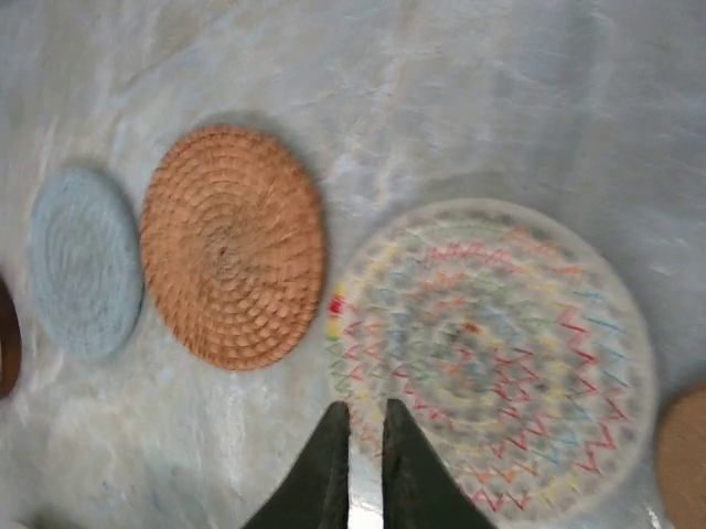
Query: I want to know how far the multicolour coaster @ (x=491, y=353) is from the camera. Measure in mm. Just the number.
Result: 138
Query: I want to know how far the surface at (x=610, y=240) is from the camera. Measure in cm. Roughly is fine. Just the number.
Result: 12
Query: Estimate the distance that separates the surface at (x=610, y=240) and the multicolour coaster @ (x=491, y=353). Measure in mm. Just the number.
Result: 48
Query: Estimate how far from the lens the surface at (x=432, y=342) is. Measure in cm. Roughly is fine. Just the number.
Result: 15
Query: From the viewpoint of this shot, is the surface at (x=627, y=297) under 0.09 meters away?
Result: no
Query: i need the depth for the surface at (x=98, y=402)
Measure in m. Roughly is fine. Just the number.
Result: 0.25
